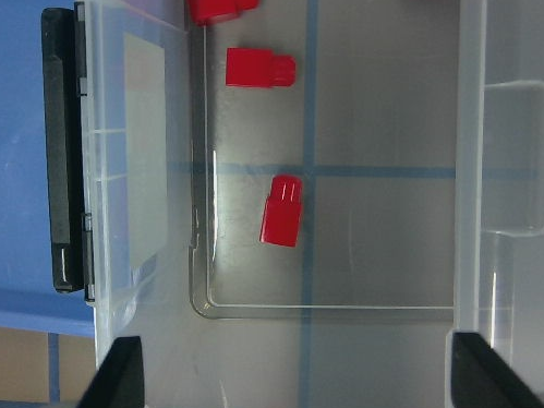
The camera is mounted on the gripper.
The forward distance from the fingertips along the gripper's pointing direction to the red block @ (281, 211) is 25.6 centimetres.
